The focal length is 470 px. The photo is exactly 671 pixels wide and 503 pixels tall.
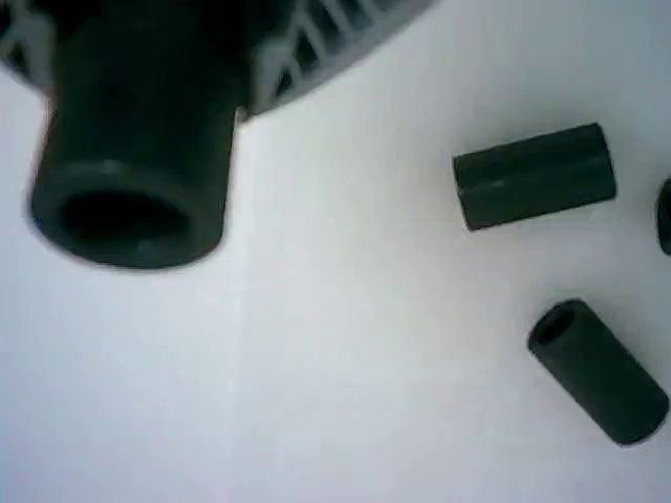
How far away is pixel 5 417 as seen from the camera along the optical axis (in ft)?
0.725

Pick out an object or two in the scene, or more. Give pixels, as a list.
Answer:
- black sleeve (132, 168)
